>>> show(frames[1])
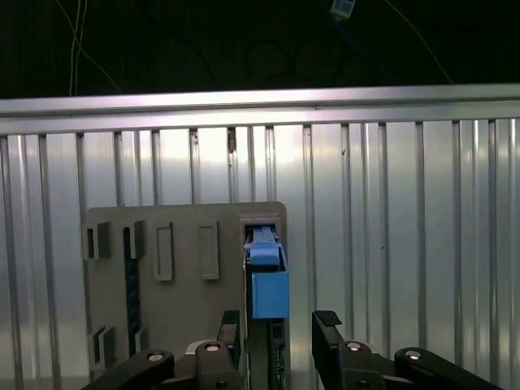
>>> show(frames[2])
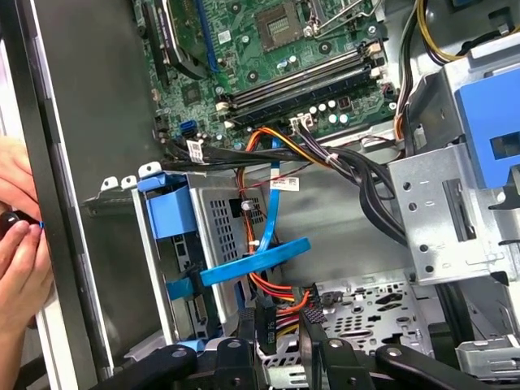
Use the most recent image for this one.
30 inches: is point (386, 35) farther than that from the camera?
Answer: No
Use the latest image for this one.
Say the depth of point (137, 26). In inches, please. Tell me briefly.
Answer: The distance from the camera to point (137, 26) is 14.7 inches.
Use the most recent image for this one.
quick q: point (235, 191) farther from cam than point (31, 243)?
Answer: No
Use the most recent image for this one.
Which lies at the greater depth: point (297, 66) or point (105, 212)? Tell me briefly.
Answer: Of point (297, 66) and point (105, 212), the one farther from the camera is point (297, 66).
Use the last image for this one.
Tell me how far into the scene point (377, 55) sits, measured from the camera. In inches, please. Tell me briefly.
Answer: Seen from the camera, point (377, 55) lies at a depth of 11.1 inches.
